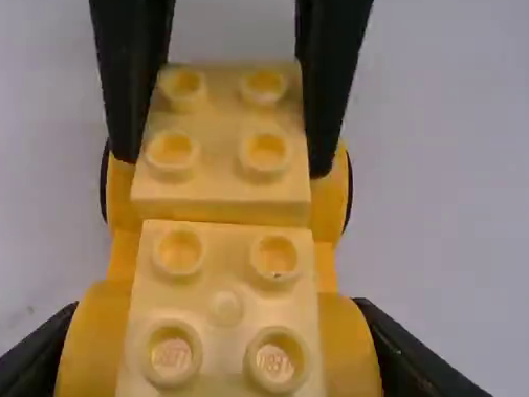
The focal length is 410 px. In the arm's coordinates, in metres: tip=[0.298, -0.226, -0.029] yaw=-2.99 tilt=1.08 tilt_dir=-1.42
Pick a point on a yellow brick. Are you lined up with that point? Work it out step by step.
Yellow brick: at (223, 344)
Going straight down, the gripper lands at: (217, 323)
Offset right in the image ≈ 0.001 m
Offset up in the image ≈ -0.011 m
Image right, in the arm's axes = (cos(yaw), sin(yaw)) = (cos(-2.99), sin(-2.99)) = (-0.989, -0.151)
Image up, in the arm's axes = (-sin(yaw), cos(yaw)) = (0.151, -0.989)
Move = offset right * image right + offset up * image up = 0.001 * (-0.989, -0.151) + (-0.011) * (0.151, -0.989) = (-0.003, 0.011) m
Goal = tip + move = (0.298, -0.226) + (-0.003, 0.011) = (0.295, -0.215) m
Distance to move = sqrt((-0.003)^2 + 0.011^2) = 0.011 m
Lined up (within 0.02 m)? 0.011 < 0.02, so yes
